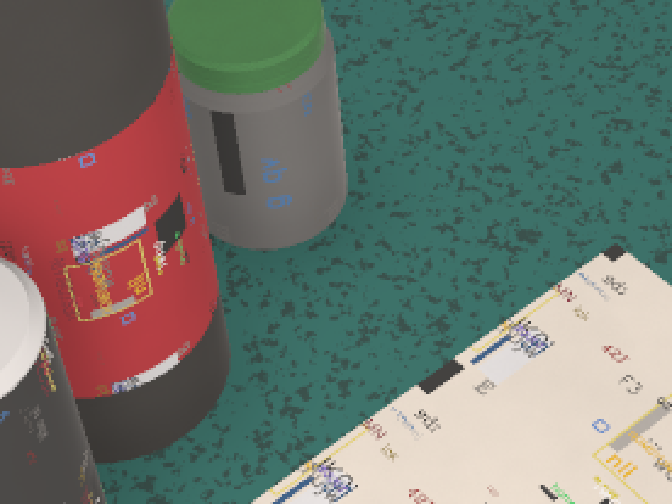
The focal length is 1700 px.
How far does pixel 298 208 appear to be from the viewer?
0.65 meters

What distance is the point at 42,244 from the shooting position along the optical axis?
0.52 metres

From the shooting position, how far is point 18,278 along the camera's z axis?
0.51m

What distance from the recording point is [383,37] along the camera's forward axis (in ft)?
2.46

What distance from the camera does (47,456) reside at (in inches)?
20.57

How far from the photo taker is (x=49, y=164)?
496 millimetres
